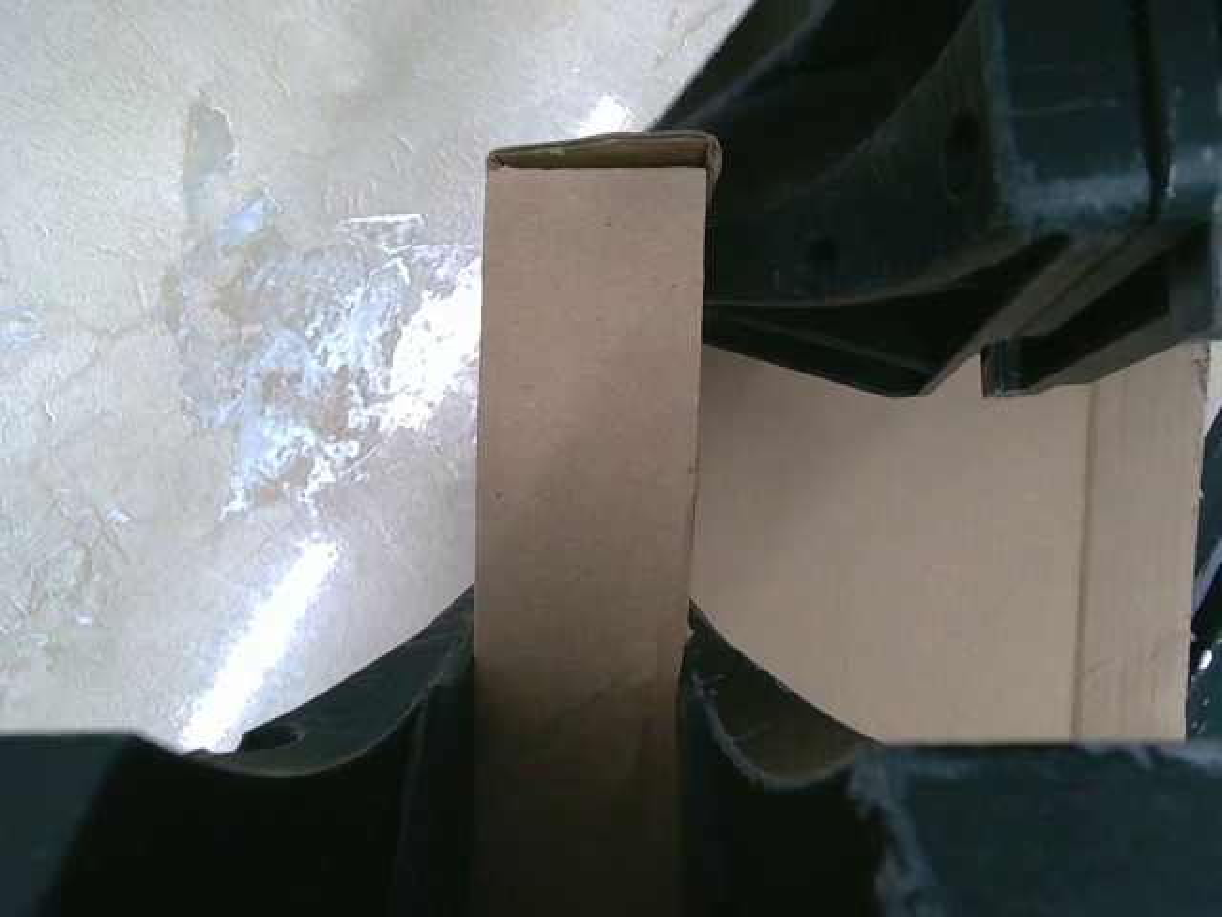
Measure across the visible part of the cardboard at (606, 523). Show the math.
Actual span ≈ 2.8 cm
Edge pixels: (478, 518), (690, 527)
Apparent span = sqrt((690 - 478)^2 + (527 - 518)^2) = 212 px
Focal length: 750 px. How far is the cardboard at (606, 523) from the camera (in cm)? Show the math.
Distance from the camera = focal length * actual span / apparent span = 750 * 2.8 / 212 = 9.9 cm
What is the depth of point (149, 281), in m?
0.209
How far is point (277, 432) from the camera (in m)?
0.215
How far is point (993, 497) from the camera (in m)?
0.228
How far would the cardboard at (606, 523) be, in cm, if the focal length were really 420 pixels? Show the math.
Distance from the camera = focal length * actual span / apparent span = 420 * 2.8 / 212 = 5.5 cm
